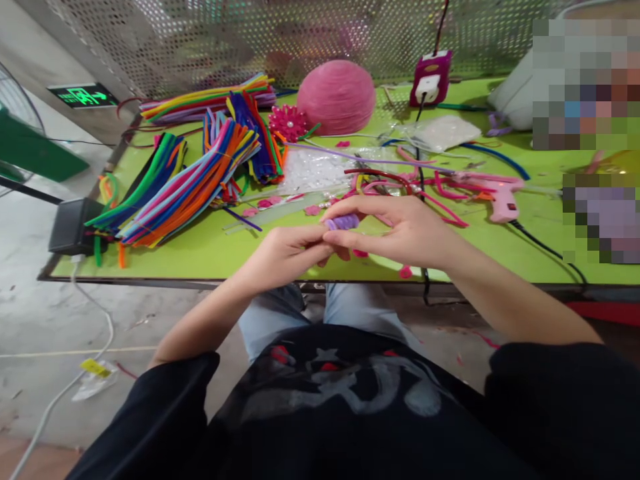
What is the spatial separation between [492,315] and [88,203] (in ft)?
2.077

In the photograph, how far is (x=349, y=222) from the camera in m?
0.193

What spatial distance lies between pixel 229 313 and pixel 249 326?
37.0 cm

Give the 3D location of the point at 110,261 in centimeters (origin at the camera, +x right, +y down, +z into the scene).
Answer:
(-35.8, 5.0, 32.1)

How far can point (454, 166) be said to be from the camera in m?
0.414

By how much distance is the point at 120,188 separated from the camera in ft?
1.299

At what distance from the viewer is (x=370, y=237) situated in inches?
7.09

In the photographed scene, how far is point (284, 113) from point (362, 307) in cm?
60.0

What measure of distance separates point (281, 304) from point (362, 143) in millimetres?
559

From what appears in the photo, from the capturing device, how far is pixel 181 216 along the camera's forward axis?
12.18 inches

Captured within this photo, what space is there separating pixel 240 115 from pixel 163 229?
1.141ft

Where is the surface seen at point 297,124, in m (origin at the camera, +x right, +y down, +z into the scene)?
(-0.046, -0.309, 0.424)

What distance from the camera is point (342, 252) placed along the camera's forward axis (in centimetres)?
21.5

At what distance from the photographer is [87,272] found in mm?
316

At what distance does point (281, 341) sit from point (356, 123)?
1.840 feet

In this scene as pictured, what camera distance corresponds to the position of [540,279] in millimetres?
323

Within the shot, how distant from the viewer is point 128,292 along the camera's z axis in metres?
1.102

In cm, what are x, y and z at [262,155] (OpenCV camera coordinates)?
(-10.5, -20.4, 37.3)
